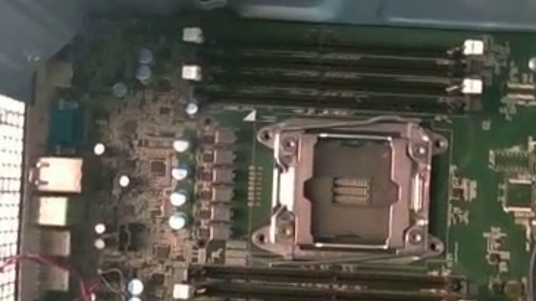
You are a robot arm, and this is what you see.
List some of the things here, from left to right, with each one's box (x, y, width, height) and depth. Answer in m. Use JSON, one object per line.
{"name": "black RAM slot", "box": [188, 266, 285, 29], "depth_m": 0.309}
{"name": "black RAM slot", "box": [197, 87, 274, 29], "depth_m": 0.317}
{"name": "black RAM slot", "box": [198, 72, 266, 32], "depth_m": 0.316}

